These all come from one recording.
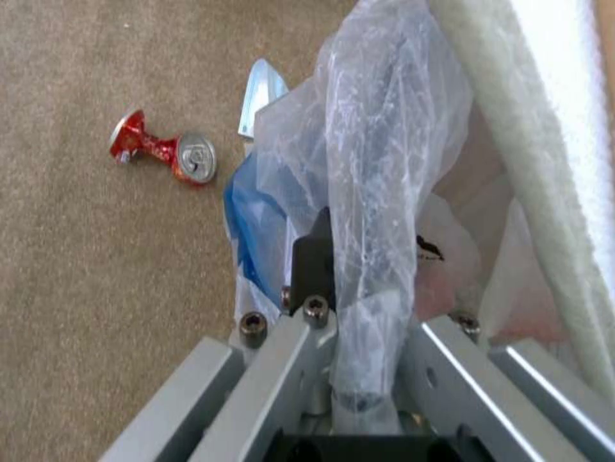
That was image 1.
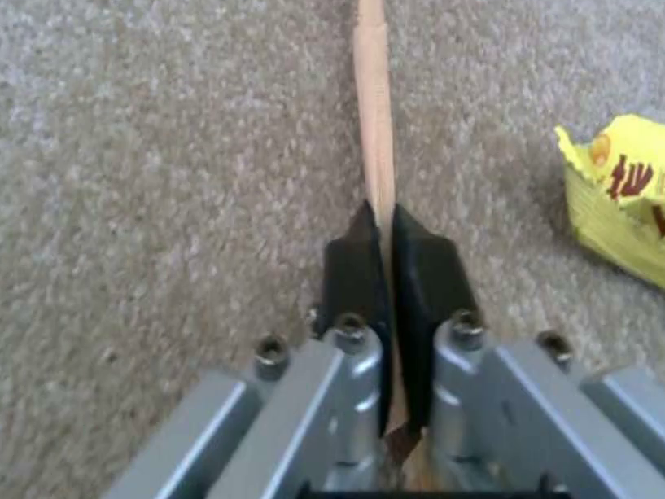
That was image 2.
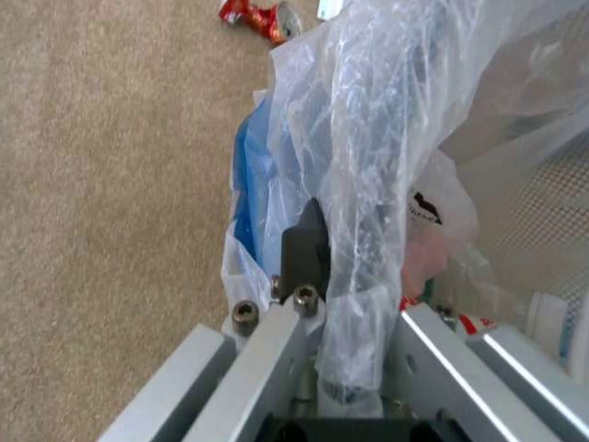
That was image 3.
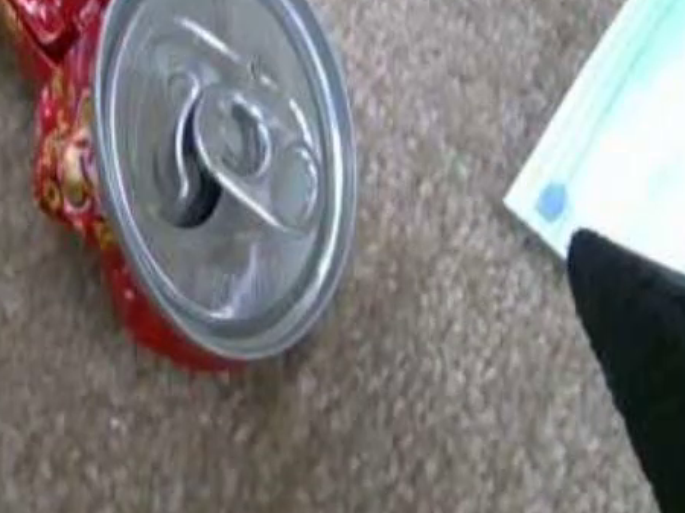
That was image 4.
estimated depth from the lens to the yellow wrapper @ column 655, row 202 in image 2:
144 mm
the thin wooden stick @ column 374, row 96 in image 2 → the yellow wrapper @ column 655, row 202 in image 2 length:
111 mm
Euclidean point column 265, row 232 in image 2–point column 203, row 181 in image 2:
28 mm
